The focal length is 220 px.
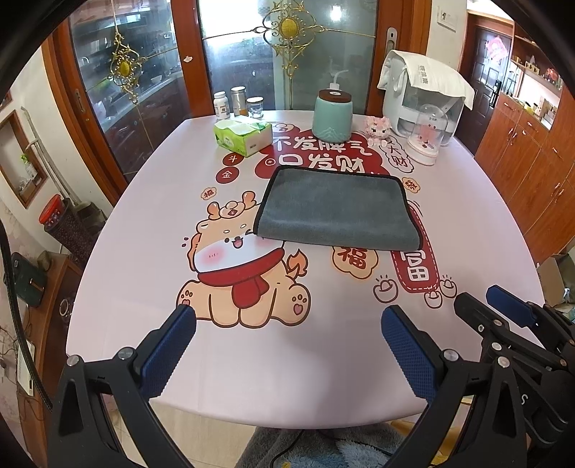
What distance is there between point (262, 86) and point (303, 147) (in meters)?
0.374

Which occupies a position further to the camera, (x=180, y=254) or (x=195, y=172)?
(x=195, y=172)

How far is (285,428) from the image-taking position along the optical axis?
0.220 m

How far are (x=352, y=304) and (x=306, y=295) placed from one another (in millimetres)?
71

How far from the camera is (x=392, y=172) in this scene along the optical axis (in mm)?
492

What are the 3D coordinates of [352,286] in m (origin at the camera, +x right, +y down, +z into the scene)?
(0.102, 0.065, 0.329)

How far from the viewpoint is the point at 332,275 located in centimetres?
34.0

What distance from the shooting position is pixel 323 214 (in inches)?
15.73

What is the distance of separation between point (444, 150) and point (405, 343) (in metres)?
0.811

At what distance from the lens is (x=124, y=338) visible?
0.904 ft

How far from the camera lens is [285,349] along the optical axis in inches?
10.95

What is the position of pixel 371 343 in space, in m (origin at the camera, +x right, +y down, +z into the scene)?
(0.122, 0.141, 0.277)

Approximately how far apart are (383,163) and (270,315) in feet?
1.533

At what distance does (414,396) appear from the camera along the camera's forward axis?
0.727 ft

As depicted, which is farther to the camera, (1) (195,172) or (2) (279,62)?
(2) (279,62)

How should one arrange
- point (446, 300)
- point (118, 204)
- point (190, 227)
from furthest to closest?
point (118, 204) > point (190, 227) > point (446, 300)

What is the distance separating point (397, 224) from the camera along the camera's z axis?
0.376 metres

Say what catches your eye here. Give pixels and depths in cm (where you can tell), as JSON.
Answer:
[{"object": "teal canister", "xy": [332, 113], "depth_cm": 49.0}, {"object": "grey towel", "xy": [337, 210], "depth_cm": 40.6}, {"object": "pink printed tablecloth", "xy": [143, 234], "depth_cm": 39.8}, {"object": "glass dome", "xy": [426, 135]}, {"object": "white appliance", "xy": [419, 93], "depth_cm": 46.0}, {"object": "green tissue box", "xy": [242, 135], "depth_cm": 48.4}]
